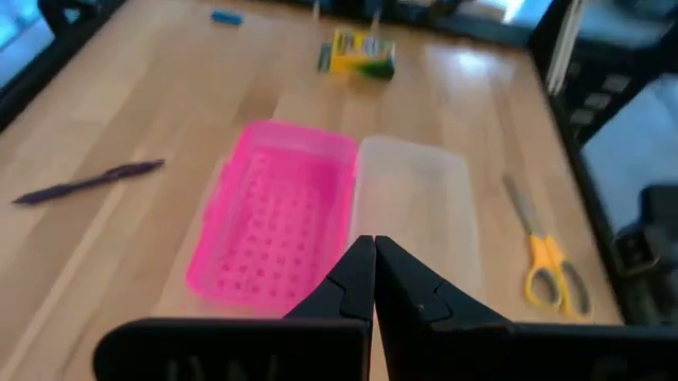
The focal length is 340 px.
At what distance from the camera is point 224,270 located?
0.326 m

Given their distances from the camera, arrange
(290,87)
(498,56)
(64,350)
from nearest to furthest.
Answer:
1. (64,350)
2. (290,87)
3. (498,56)

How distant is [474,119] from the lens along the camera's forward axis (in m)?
0.518

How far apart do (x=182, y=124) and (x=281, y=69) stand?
17.2 cm

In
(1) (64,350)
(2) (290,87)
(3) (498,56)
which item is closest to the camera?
(1) (64,350)

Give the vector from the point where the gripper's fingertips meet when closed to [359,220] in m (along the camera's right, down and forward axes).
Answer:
(0.010, 0.011, 0.276)

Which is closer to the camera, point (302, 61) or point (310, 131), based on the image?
point (310, 131)

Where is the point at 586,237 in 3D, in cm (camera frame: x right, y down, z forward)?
(30.5, 5.4, 42.4)

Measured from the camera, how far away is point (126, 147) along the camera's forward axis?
40.4 centimetres

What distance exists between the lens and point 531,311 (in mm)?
359

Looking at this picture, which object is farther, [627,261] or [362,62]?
[362,62]

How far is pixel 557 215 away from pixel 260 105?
0.419 meters

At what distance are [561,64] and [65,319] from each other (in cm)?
76.9

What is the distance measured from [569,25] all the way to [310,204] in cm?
54.4

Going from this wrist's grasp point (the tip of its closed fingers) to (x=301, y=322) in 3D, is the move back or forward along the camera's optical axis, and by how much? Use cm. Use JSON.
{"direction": "back", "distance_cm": 7.2}

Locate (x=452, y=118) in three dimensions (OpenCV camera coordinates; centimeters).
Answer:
(16.5, -11.4, 51.1)

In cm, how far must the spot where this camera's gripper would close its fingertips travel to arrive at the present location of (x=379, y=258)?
2.3

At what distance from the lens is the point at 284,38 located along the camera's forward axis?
56.5cm

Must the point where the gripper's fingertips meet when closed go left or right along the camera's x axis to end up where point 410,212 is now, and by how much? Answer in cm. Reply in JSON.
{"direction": "right", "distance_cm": 7.0}

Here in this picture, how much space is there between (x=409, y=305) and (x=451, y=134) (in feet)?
1.519

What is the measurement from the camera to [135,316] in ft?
1.004

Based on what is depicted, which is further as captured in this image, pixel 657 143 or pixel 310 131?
pixel 657 143

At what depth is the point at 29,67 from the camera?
0.434 meters

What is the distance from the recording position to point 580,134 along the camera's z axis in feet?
2.537

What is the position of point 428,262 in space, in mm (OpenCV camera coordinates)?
(94, 75, 371)

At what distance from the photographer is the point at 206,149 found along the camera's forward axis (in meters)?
0.418

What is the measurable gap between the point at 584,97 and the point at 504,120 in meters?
0.314
